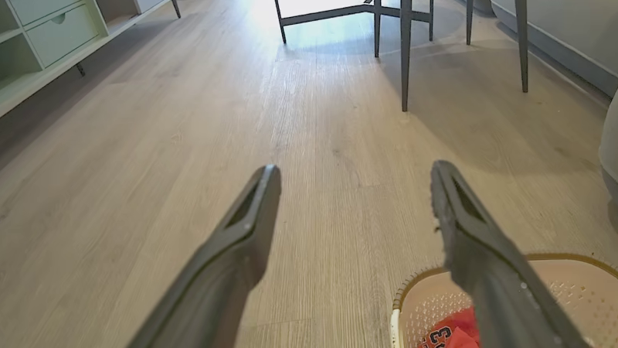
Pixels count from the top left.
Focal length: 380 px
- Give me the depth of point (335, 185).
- About 0.915 m
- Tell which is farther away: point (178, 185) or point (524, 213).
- Point (178, 185)
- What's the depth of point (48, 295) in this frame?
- About 0.827 m
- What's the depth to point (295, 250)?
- About 0.782 m
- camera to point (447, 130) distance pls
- About 1.002 m
